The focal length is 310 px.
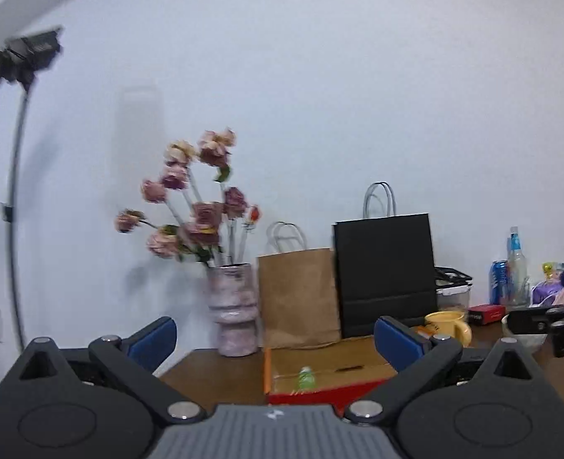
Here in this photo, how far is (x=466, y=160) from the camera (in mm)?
839

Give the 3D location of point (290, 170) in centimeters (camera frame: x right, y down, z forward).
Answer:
(2.5, -17.1, 89.3)

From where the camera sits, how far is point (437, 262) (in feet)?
2.729

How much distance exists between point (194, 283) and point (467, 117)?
1028mm

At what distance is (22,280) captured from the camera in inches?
38.51

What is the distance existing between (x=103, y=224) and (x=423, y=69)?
3.957 feet

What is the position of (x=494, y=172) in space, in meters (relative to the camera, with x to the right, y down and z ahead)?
(0.686, -0.192, 0.825)

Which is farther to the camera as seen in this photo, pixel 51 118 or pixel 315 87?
pixel 51 118

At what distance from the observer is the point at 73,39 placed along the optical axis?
104.3cm

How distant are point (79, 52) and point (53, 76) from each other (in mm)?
172

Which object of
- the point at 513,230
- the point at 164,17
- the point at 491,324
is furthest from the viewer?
the point at 164,17

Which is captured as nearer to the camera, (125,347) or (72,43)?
(125,347)

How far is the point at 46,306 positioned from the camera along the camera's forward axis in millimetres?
956

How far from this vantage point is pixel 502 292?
74.2cm

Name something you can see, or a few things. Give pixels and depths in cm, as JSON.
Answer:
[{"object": "green bottle", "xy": [306, 377], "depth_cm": 50.7}]

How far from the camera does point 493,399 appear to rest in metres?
0.052

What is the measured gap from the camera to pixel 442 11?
879 millimetres

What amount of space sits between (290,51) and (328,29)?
0.554 ft
